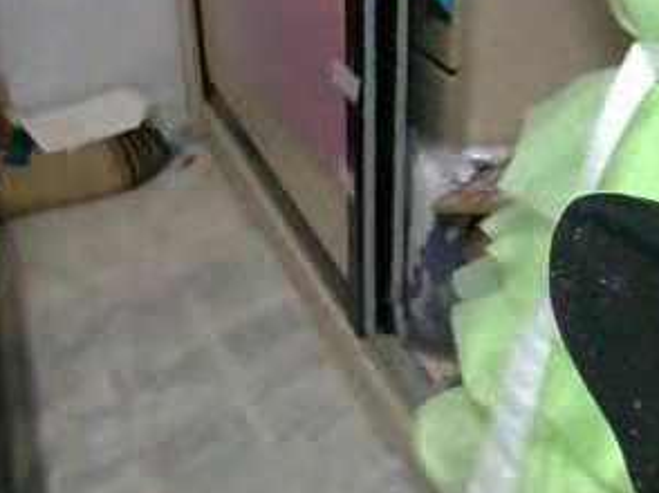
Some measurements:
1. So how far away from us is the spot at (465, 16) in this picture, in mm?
Around 1019 mm
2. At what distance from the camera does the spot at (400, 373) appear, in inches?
Around 44.6 in
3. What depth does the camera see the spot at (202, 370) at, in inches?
Around 49.0 in
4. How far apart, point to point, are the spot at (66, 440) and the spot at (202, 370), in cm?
Around 20.3 cm
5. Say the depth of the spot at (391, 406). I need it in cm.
Around 111.3 cm
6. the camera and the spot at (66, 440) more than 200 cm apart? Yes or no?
No
